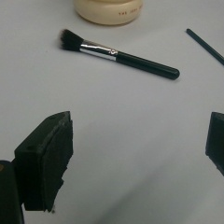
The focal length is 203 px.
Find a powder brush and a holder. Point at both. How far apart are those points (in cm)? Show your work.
Powder brush: at (120, 55), depth ~ 23.9 cm
Holder: at (108, 10), depth ~ 26.7 cm
Difference in the image plane ~ 7.0 cm
Depth difference = 26.7 - 23.9 = 2.8 cm
Distance = sqrt(difference in the image plane**2 + depth difference**2) = sqrt(7.0**2 + 2.8**2) = 7.5 cm
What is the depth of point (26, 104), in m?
0.194
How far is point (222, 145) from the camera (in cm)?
9.0
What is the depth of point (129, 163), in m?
0.167
